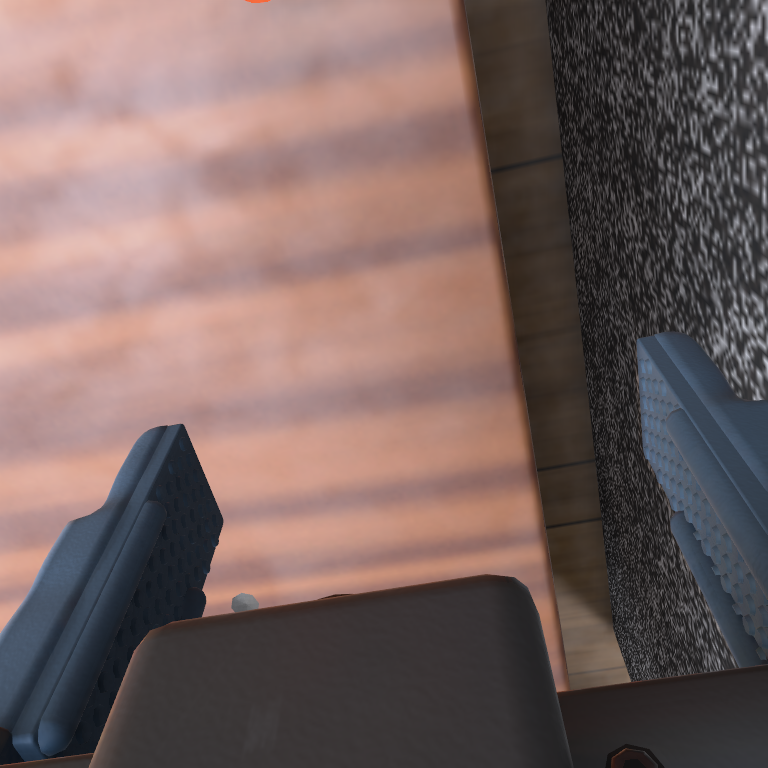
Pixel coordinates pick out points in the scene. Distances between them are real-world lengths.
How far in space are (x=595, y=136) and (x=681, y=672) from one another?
58.8 cm

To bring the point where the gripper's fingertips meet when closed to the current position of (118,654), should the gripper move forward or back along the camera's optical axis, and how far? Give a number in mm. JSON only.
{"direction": "back", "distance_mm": 43}

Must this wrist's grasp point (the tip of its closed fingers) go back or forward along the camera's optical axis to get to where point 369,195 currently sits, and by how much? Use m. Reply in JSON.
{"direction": "forward", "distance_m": 0.070}

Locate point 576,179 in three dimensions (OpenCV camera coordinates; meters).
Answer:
(0.230, -0.244, 0.873)

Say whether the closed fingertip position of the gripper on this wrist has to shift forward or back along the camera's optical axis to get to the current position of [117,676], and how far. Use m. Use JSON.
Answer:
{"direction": "back", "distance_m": 0.045}

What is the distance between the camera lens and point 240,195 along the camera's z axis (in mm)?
229

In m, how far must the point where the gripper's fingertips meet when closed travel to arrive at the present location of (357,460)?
0.120

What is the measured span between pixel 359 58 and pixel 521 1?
29.79 inches

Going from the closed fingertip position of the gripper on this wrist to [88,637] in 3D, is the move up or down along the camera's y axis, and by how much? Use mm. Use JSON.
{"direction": "down", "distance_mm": 25}

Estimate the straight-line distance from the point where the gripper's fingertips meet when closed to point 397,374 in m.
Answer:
0.101

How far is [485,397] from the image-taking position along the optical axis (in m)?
0.261

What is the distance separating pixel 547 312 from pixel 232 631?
3.353 feet

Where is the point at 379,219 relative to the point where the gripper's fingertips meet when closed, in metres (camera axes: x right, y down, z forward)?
(-0.008, -0.063, 0.074)

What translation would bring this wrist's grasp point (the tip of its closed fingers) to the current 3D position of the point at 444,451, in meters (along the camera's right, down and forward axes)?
(0.016, 0.014, 0.115)

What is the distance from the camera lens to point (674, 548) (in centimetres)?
73.5

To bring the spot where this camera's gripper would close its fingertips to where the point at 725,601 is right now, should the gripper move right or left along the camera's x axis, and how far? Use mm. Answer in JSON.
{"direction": "right", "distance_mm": 46}

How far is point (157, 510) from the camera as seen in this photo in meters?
0.132

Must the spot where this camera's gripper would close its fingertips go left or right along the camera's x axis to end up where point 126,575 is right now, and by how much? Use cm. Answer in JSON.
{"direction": "left", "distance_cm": 4.8}

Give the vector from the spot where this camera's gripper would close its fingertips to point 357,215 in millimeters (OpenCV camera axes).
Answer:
(-15, -64, 73)

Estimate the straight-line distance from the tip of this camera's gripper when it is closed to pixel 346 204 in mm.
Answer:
100
